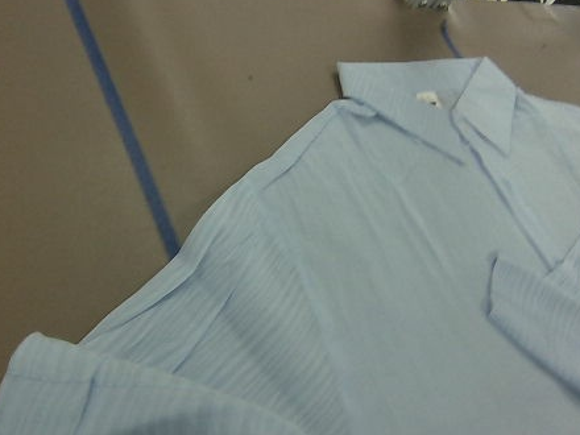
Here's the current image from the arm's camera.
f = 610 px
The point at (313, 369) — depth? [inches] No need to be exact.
14 inches or so.
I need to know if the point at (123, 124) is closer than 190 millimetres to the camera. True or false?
false
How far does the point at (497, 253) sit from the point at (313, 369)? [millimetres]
About 212 millimetres apart.
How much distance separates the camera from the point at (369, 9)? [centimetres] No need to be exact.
Somewhere near 63 centimetres.
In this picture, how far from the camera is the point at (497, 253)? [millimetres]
It's roughly 494 millimetres from the lens.
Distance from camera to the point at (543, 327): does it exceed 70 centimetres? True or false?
false
